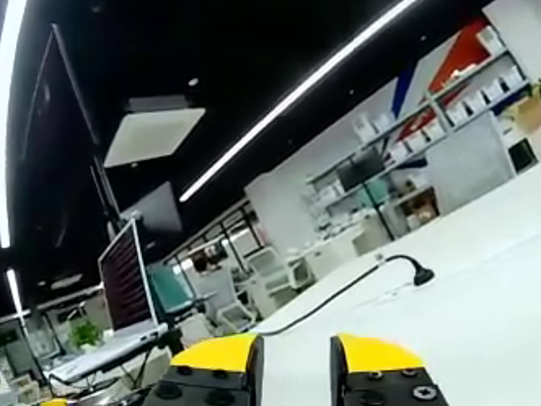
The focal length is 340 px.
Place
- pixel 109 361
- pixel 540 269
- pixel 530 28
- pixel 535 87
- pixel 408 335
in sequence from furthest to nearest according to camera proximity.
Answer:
pixel 530 28
pixel 535 87
pixel 109 361
pixel 408 335
pixel 540 269

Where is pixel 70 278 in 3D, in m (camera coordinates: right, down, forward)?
(-3.255, 1.254, 4.823)

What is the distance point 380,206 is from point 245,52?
7.443 feet

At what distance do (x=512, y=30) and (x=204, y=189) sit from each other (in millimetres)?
5315

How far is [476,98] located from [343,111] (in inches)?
87.42

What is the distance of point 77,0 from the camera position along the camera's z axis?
181.6 cm

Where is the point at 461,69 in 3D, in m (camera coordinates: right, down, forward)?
(2.743, -1.910, 4.120)

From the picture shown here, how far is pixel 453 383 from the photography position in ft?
0.685

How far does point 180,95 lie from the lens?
3.300 metres

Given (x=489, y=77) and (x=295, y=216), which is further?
(x=295, y=216)

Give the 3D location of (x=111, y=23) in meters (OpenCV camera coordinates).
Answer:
(-1.252, -1.340, 2.172)

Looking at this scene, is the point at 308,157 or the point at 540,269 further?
the point at 308,157

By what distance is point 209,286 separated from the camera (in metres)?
3.054

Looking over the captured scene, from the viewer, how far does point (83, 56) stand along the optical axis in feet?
7.633

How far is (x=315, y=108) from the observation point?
201.23 inches

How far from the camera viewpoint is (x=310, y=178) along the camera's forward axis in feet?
17.773

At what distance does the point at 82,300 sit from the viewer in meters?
4.759

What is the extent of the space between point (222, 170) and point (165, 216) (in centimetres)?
322.1

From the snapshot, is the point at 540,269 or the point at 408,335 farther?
the point at 408,335

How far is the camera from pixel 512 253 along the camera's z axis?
0.369 meters

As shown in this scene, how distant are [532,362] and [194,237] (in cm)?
548.3

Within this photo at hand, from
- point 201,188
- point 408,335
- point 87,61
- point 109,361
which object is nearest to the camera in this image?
point 408,335

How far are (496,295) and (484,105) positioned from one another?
15.549 feet
